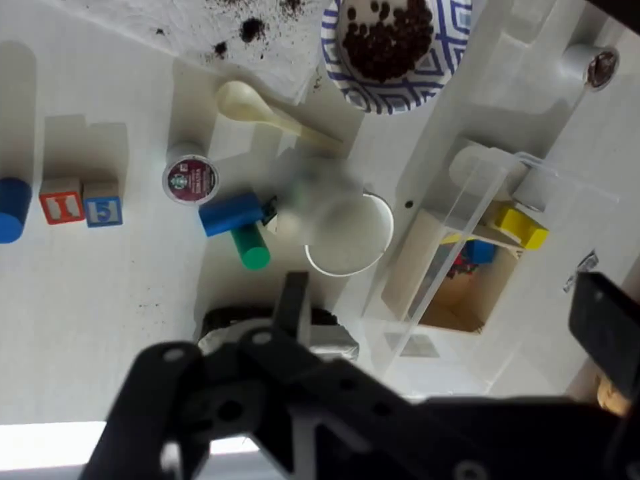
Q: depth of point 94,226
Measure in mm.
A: 453 mm
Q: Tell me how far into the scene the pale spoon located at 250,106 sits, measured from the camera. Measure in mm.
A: 462 mm
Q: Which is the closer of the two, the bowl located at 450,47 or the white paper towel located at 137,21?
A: the white paper towel
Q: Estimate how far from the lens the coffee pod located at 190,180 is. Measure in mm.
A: 443 mm
